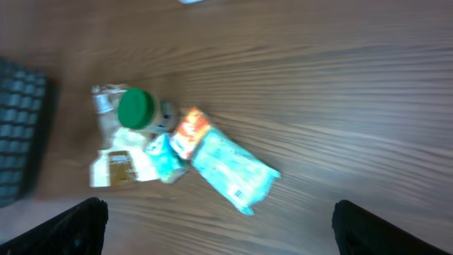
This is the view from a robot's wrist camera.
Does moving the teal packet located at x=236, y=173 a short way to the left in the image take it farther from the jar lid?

No.

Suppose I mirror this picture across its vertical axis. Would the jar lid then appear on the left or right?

Right.

